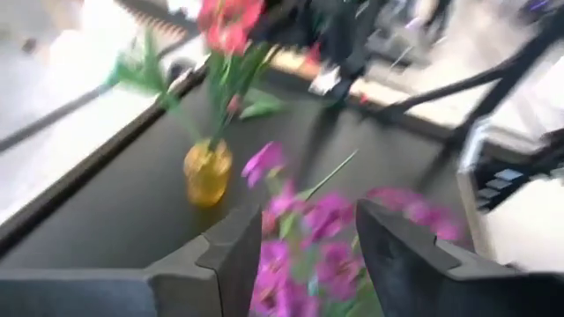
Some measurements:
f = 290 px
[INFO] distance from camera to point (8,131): 145.7 centimetres
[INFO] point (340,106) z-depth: 79.9 centimetres
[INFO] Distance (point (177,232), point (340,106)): 55.1 centimetres
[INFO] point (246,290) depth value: 8.2 centimetres
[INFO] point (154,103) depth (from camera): 61.0 centimetres
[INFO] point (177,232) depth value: 43.5 centimetres
